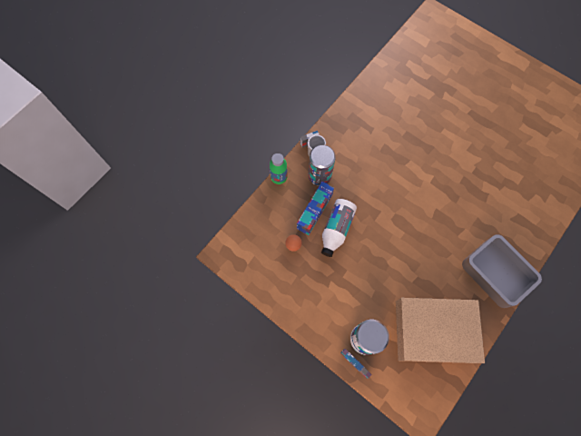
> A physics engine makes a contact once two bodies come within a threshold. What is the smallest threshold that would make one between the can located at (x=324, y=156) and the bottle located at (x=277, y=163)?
Approx. 57mm.
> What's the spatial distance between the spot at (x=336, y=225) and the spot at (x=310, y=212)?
Approx. 77mm.
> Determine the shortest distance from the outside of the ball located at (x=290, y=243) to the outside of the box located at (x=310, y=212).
Approx. 21mm.
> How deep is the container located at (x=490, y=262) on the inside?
Approx. 40mm.
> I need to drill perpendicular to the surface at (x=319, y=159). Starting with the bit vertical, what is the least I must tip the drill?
Approx. 1°.
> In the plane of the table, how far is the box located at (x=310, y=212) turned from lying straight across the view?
Approx. 60°.
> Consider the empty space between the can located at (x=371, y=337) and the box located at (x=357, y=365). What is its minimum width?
Approx. 17mm.
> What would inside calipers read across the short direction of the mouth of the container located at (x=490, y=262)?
Approx. 99mm.
